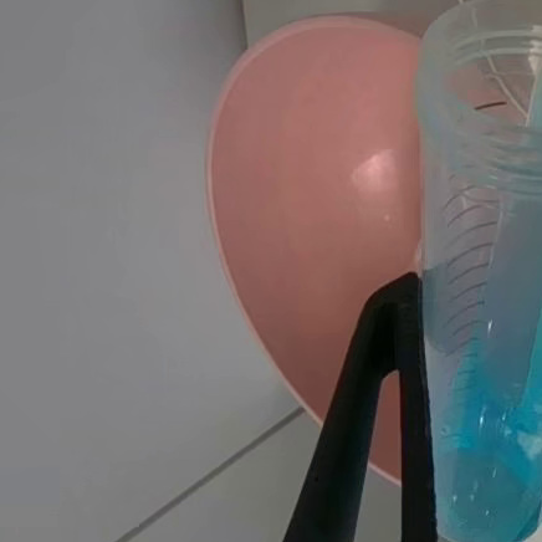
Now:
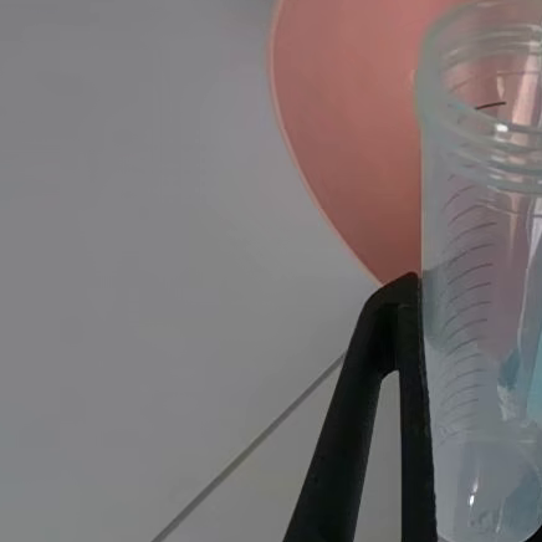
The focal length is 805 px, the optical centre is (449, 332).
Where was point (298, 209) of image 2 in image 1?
[210, 297]
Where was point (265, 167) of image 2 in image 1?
[182, 248]
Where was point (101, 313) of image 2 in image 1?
out of view
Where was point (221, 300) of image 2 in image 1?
[110, 379]
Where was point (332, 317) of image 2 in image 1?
[226, 416]
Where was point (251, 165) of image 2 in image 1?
[168, 244]
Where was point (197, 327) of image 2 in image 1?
[76, 405]
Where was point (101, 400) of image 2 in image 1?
out of view
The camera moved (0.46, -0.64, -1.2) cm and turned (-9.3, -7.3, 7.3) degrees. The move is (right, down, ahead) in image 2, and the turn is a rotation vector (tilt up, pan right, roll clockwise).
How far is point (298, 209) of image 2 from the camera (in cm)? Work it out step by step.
In image 1: (210, 297)
Lens distortion: small
Corrected for the turn = (210, 297) rotated by (9.3, 7.3, -7.3) degrees = (304, 191)
Shift in y = 191 - 209 = -18 px
Pixels from centre = 191 - 332 = -141 px
Depth = (focal length * move down - pixels from centre * move ahead) / shift = (805 * (-0.64) - (-141) * (-1.2)) / (-18) = (-515.2 - 169.2) / (-18) = -684.4 / (-18) = 38.0 cm
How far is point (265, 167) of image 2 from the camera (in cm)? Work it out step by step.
In image 1: (182, 248)
Lens distortion: small
Corrected for the turn = (182, 248) rotated by (9.3, 7.3, -7.3) degrees = (270, 146)
Shift in y = 146 - 167 = -21 px
Pixels from centre = 146 - 332 = -186 px
Depth = (focal length * move down - pixels from centre * move ahead) / shift = (805 * (-0.64) - (-186) * (-1.2)) / (-21) = (-515.2 - 223.2) / (-21) = -738.4 / (-21) = 35.2 cm
